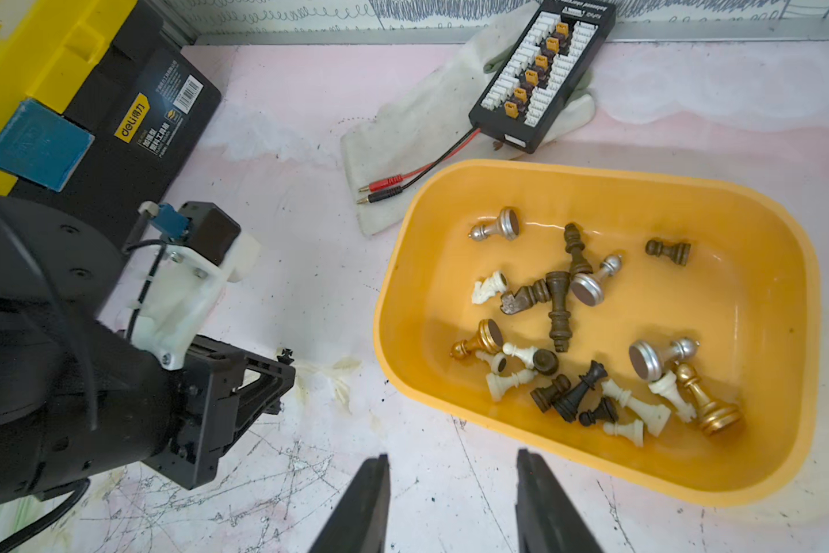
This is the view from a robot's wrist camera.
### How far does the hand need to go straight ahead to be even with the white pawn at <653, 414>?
11.3 cm.

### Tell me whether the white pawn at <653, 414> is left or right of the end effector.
Right.

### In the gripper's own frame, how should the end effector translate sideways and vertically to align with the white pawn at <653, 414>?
12.8 cm to the right, 10.1 cm down.

